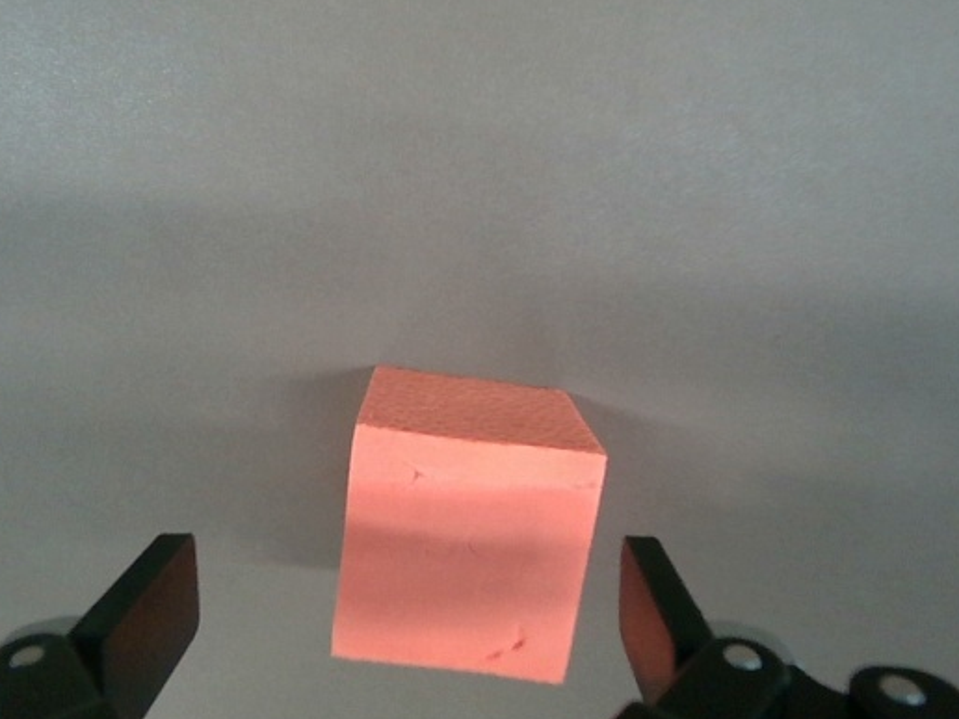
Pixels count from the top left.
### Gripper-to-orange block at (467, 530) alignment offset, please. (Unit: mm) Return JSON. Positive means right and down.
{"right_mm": 13, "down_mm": -11}

